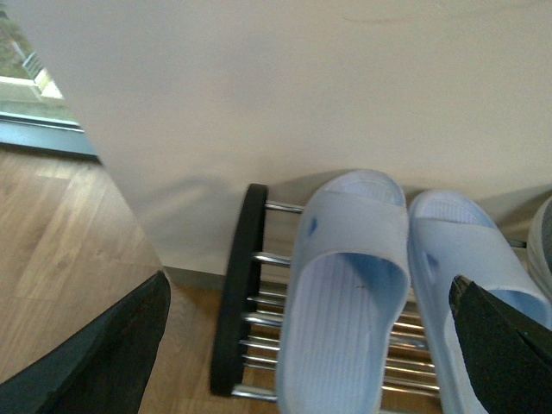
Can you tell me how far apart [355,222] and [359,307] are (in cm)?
7.3

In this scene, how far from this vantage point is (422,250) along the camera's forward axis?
31.6 cm

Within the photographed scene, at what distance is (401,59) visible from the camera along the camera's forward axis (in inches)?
9.22

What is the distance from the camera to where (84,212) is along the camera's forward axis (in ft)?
2.779

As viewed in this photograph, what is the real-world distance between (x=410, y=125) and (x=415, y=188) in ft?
0.309

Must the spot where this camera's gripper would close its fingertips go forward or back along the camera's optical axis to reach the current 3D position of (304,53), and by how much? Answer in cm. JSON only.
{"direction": "forward", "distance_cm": 13.7}

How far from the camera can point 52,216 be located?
835mm

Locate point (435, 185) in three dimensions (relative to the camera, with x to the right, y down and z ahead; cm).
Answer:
(16.3, -2.7, 35.1)

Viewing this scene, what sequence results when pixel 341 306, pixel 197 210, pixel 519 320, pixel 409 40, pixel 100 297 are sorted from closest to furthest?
pixel 519 320 → pixel 409 40 → pixel 341 306 → pixel 197 210 → pixel 100 297

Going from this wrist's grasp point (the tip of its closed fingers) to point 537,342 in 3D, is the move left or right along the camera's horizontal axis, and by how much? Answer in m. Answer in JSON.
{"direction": "right", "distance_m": 0.046}

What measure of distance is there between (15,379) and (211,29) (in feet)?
0.760

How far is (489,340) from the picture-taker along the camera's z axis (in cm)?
8.2

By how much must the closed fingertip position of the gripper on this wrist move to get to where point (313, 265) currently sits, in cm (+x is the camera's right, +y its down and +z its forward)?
(2.4, 2.5, 19.8)

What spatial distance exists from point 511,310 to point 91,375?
94mm

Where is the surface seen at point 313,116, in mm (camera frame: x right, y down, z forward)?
(31, -79, 284)

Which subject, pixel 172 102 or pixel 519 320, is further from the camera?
pixel 172 102

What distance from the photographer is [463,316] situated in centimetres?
9.1

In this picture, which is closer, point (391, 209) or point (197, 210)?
point (391, 209)

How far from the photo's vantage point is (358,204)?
1.000 feet

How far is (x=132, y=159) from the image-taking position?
1.214 ft

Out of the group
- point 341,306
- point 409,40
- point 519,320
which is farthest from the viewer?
point 341,306

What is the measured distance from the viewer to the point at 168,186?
0.404m

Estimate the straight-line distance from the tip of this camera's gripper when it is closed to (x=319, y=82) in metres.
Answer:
0.196

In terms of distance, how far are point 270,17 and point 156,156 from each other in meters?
0.196

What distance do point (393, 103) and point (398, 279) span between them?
0.465 feet

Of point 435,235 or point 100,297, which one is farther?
point 100,297

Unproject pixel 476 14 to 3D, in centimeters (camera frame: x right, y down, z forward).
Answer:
(12.1, -11.9, 20.6)
